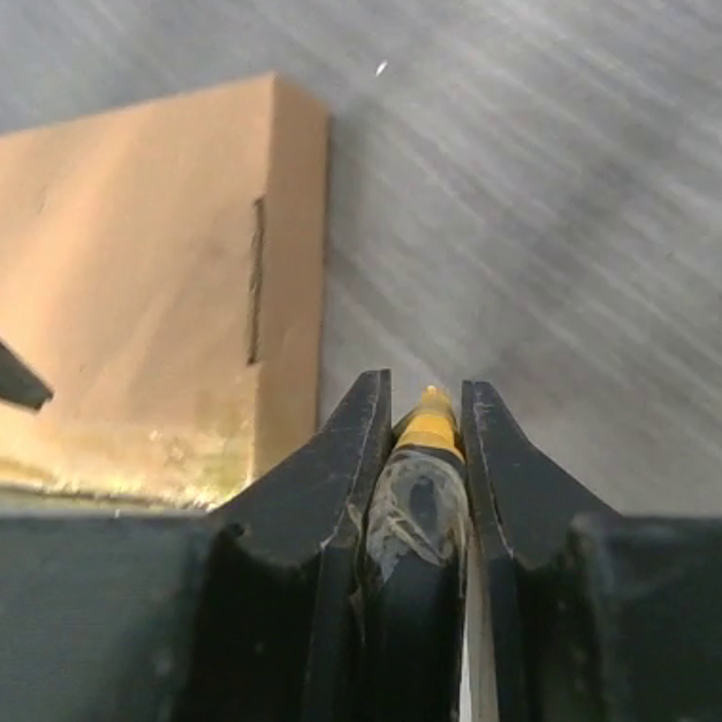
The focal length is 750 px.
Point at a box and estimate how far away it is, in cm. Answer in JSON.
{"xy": [143, 255], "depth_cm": 24.0}
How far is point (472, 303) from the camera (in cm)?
22.4
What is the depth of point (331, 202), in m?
0.250
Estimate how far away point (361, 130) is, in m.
0.249
